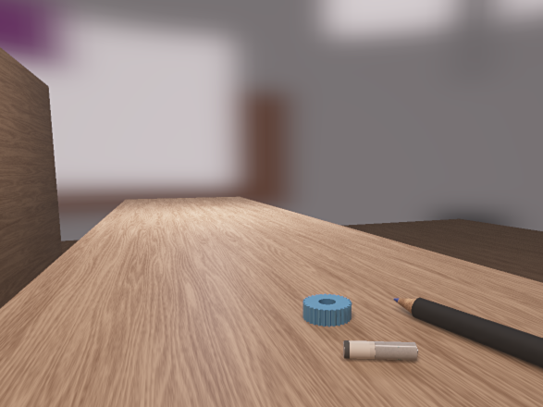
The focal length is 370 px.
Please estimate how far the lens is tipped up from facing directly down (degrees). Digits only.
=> 85
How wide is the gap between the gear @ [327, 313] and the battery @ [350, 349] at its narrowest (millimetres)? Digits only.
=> 41
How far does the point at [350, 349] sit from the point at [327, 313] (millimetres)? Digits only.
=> 54
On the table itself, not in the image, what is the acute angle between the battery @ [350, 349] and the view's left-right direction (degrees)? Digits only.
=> 7
